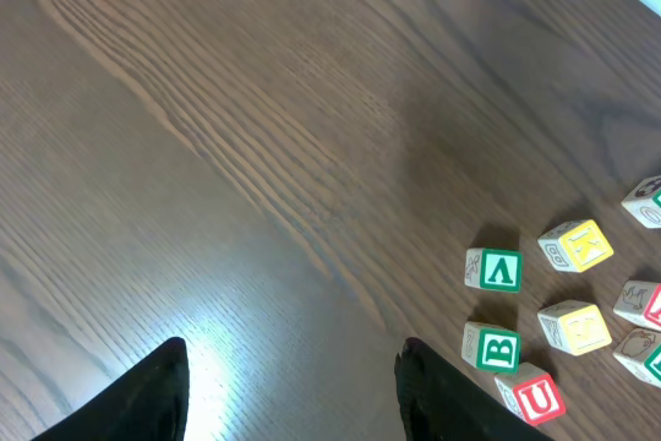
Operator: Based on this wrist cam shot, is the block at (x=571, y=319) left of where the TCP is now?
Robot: No
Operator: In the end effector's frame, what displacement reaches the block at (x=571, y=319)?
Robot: 20.8 cm to the right; 12.0 cm down; 15.9 cm forward
